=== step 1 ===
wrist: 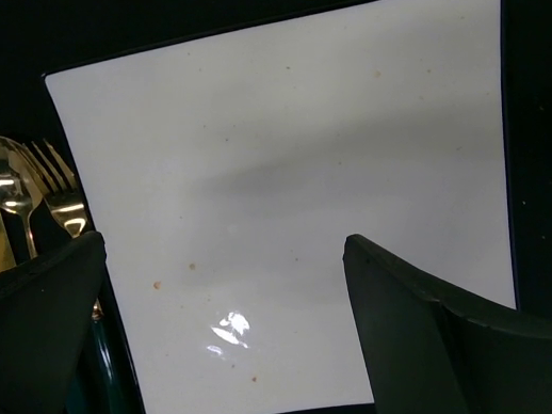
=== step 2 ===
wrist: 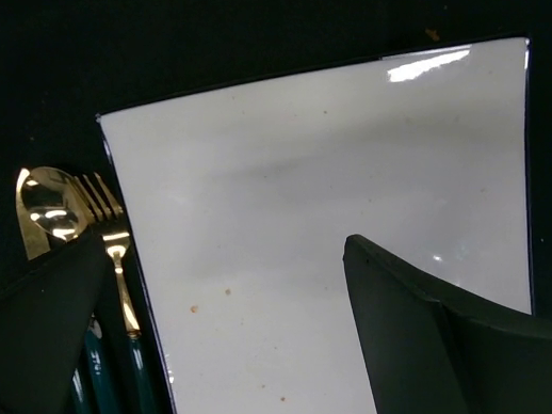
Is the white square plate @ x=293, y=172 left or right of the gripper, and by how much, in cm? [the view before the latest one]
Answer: 3.4 cm right or so.
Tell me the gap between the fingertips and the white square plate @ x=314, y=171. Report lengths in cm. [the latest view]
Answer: It measures 9.5 cm.
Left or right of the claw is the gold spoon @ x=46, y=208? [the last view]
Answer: Easy: left.
